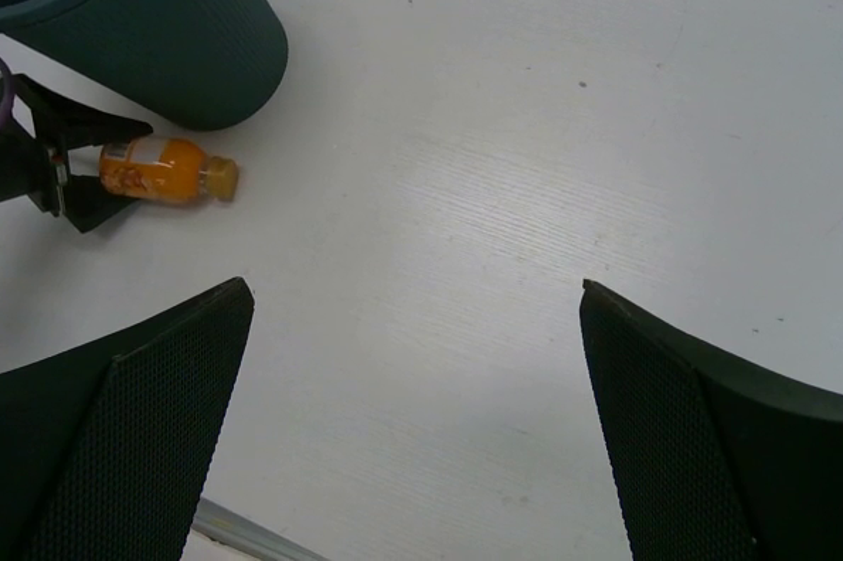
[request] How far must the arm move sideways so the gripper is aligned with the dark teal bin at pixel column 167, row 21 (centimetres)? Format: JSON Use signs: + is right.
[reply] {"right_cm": -20.3}
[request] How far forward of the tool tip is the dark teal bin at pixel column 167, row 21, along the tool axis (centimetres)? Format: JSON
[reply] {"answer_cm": 30.9}
